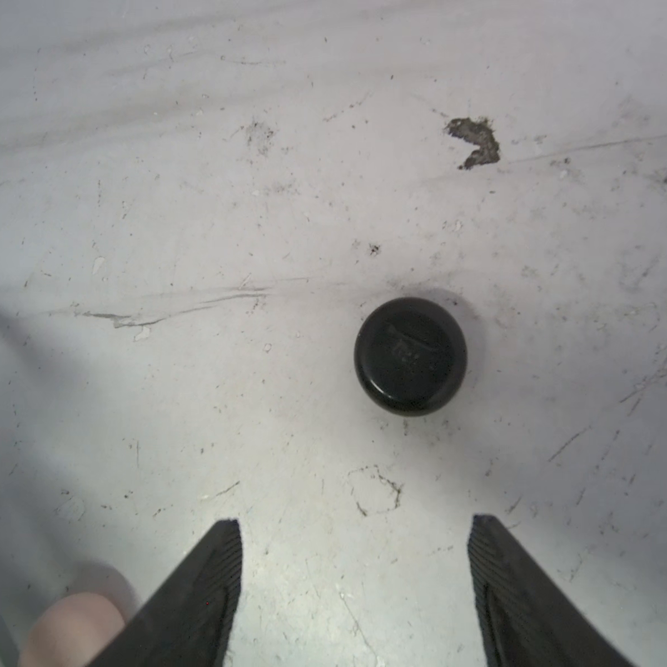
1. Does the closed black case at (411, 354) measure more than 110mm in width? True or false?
False
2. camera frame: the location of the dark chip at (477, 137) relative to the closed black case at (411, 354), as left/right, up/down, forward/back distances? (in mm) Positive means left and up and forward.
(-39, 102, 33)
